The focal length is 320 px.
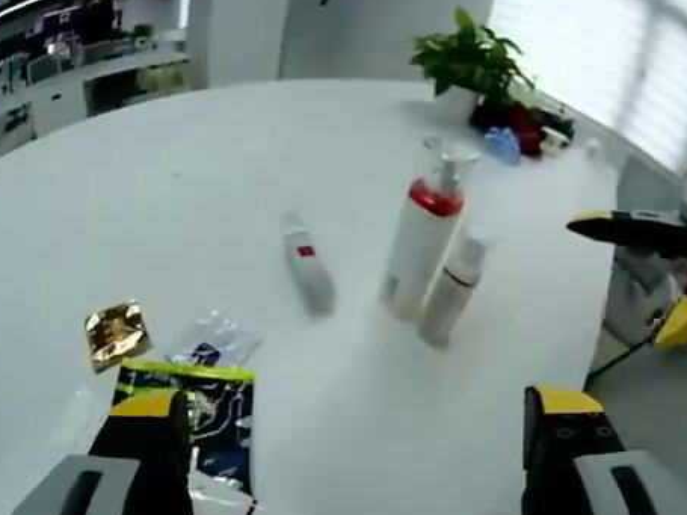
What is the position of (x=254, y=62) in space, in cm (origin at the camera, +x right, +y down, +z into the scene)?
(-78.1, -169.4, 233.7)

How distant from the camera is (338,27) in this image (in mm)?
2424

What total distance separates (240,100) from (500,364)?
88.2 centimetres

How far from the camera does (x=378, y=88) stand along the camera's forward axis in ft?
3.834

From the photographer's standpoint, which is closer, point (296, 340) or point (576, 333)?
point (296, 340)

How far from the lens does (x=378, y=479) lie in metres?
0.186

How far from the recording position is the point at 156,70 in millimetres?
2542

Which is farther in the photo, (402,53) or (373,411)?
(402,53)

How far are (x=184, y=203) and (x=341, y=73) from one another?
9.293 ft

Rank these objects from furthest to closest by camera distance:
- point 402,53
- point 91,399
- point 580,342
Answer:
point 402,53, point 580,342, point 91,399

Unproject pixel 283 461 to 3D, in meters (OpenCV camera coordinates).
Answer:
(-0.043, 0.142, 0.188)

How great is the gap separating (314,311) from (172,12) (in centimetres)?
582.4

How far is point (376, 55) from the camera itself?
7.759ft

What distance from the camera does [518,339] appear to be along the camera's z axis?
0.986 ft

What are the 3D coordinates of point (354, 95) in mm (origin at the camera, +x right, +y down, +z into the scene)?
(35, -544, 981)

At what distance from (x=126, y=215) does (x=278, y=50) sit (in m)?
2.752

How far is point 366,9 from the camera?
218.0cm

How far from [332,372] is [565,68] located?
236.1 centimetres

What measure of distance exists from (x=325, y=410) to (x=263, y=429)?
0.050 meters

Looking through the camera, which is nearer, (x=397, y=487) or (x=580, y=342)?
(x=397, y=487)

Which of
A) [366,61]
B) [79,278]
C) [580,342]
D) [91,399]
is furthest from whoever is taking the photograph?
[366,61]

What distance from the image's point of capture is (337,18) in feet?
7.804

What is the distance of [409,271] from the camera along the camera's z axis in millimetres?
268
